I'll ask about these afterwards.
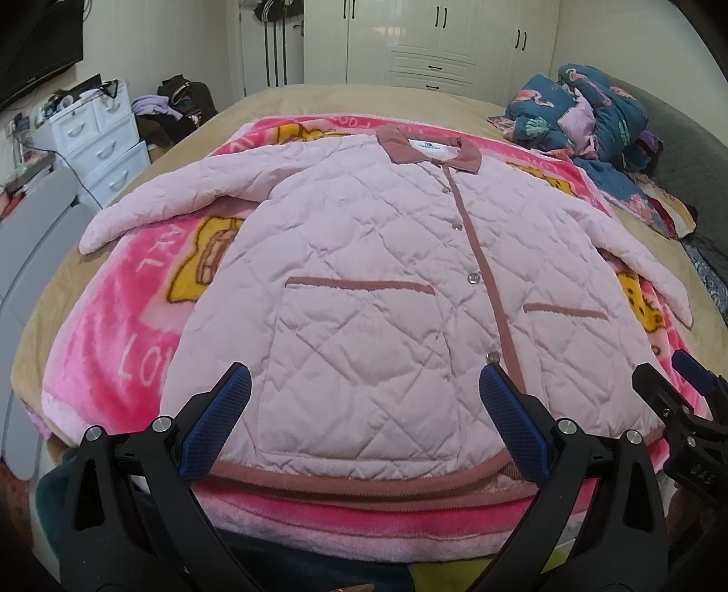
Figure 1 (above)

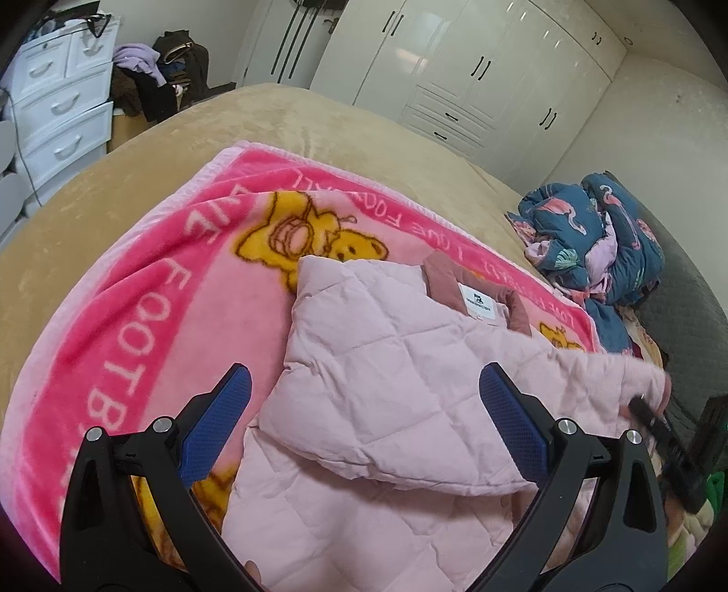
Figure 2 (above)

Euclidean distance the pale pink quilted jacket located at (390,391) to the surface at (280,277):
0.193 metres
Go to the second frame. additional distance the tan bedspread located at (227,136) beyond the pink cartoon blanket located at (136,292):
0.302 metres
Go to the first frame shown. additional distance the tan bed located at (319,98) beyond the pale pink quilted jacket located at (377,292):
0.761 metres
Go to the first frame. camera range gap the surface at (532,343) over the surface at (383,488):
0.076 metres
